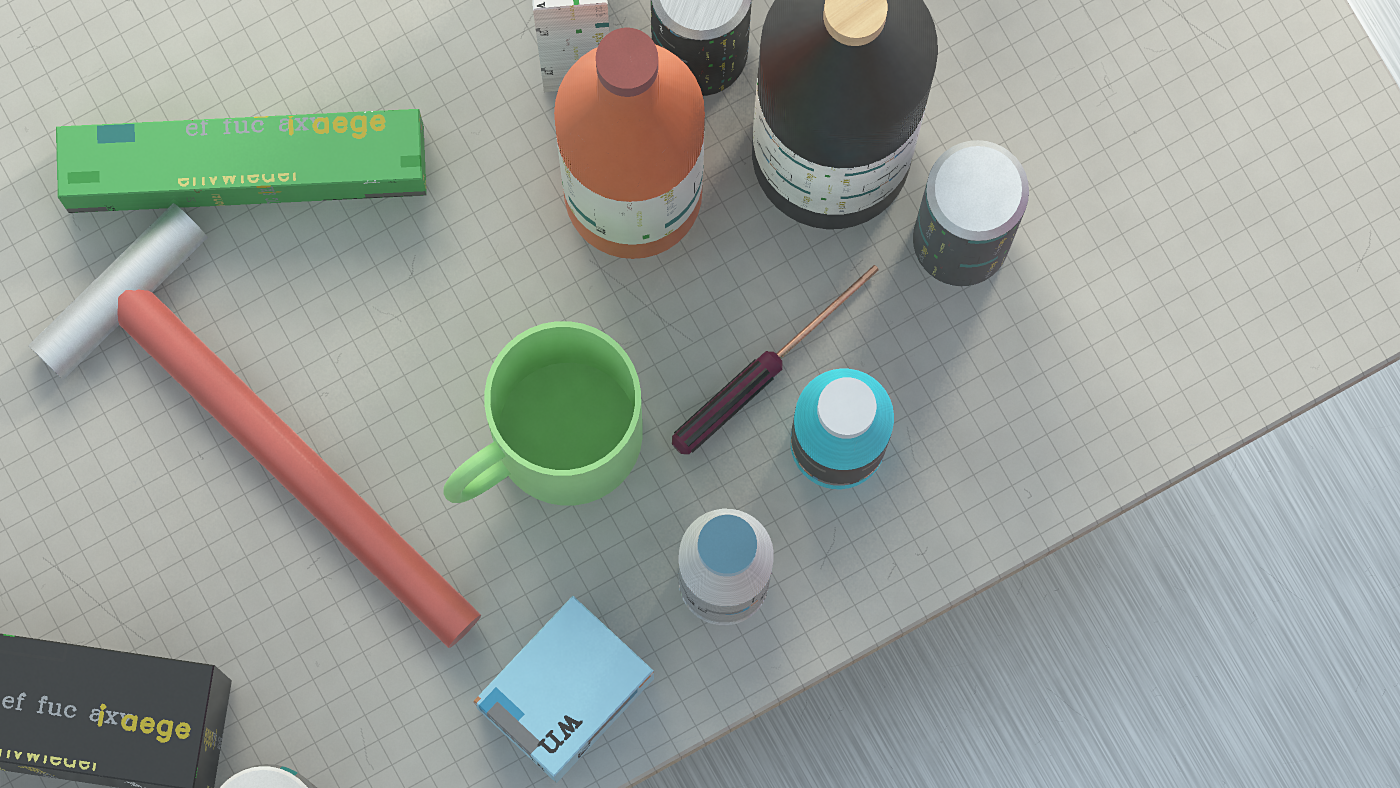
depth from camera for the box located at 564,689
Tell me briefly. It's 2.19 metres away.
Grasp planning: width of the box located at 564,689? Tell me briefly. 0.08 metres, roughly.
